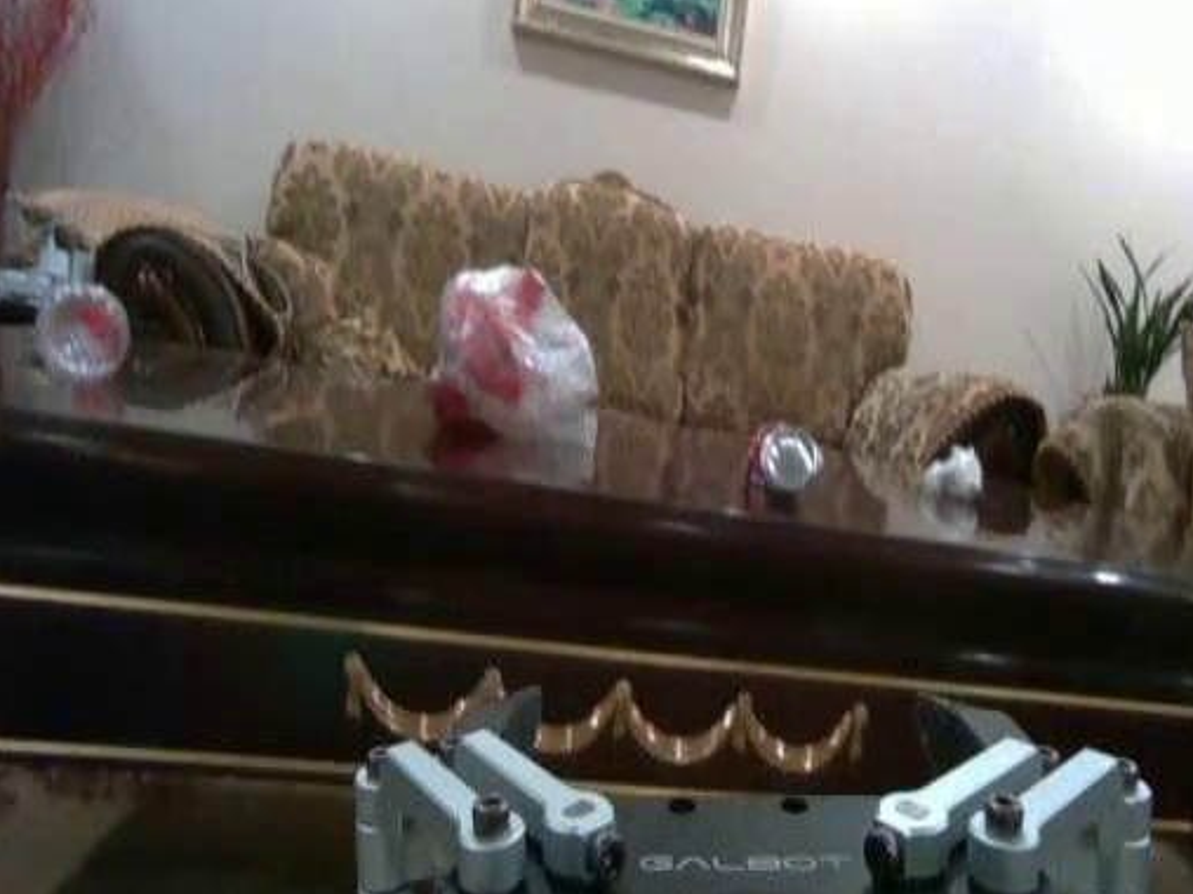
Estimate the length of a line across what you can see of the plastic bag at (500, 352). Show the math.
Real size ≈ 15.9 cm
Edge pixels: (440, 349), (592, 358)
Size in the image = √((592 - 440)² + (358 - 349)²) = 152 px
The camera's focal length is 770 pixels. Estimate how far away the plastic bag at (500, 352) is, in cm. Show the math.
Depth = focal length · real size / size in the image = 770 · 15.9 / 152 = 80.5 cm
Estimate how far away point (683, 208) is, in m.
2.771
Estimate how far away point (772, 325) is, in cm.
248.9
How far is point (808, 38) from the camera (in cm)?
278.9
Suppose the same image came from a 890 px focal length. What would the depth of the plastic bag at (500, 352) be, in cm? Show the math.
Depth = focal length · real size / size in the image = 890 · 15.9 / 152 = 93.1 cm
